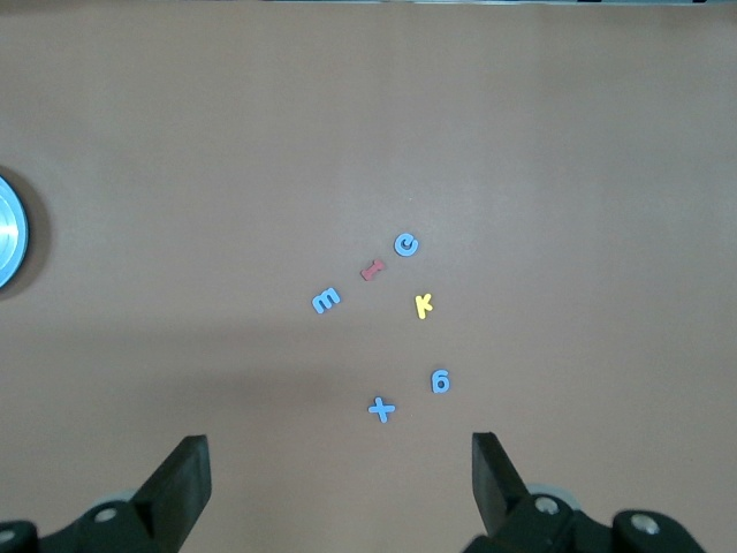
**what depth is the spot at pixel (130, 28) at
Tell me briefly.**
Maybe 616 mm.

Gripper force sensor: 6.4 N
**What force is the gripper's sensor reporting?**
The gripper force sensor reports 6.4 N.

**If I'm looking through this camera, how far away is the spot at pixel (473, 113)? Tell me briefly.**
632 mm.

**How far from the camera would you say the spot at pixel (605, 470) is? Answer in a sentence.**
I'd estimate 656 mm.

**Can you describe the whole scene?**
A few small, colourful letter, number and symbol pieces are scattered on a plain grey-brown surface. Part of a round blue object shows at the left edge, and two dark gripper fingers reach in from the bottom.

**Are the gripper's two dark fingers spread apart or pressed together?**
The two dark fingers are spread apart.

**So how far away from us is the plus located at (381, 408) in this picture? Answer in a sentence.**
That's 641 mm.

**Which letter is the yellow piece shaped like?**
The yellow piece is shaped like the letter K.

